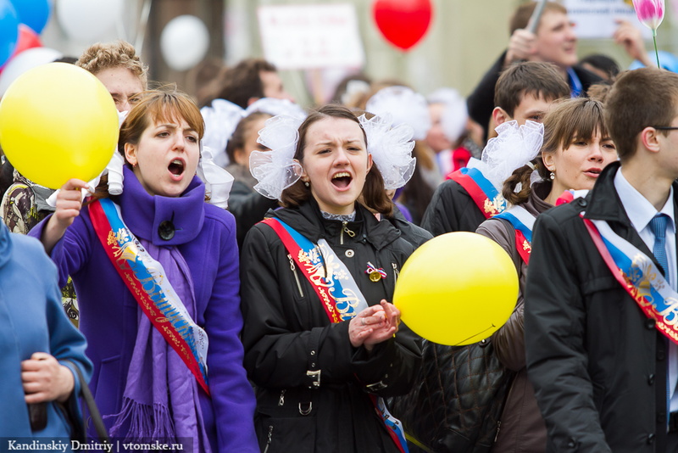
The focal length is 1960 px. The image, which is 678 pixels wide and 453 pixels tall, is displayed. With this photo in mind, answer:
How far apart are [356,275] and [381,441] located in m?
0.73

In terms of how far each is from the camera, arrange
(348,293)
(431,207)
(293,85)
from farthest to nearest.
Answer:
(293,85) → (431,207) → (348,293)

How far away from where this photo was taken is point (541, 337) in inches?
278

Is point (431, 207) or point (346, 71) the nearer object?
point (431, 207)

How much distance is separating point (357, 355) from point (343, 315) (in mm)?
399

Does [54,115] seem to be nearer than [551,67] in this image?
Yes

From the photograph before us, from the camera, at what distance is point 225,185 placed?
8.96 metres

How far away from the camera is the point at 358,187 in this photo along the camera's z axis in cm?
888

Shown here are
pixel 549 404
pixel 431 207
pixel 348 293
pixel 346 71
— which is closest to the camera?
pixel 549 404

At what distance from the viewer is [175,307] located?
7.84 m

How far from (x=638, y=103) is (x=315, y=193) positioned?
2.14 metres

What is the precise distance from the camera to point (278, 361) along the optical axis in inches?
319

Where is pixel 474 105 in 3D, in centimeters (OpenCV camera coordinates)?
(95, -85, 1376)

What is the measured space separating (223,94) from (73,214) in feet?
27.4

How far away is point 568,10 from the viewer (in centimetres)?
1584

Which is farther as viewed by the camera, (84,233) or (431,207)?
(431,207)

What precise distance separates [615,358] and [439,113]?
14.6m

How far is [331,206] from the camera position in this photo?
899 cm

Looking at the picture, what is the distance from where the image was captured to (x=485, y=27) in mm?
39187

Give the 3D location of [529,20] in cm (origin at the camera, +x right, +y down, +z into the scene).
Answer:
(141, -153, 1455)

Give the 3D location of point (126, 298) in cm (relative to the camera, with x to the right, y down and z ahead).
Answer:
(-86, 29, 798)

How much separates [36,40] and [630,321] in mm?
9123

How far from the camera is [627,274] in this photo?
695 centimetres
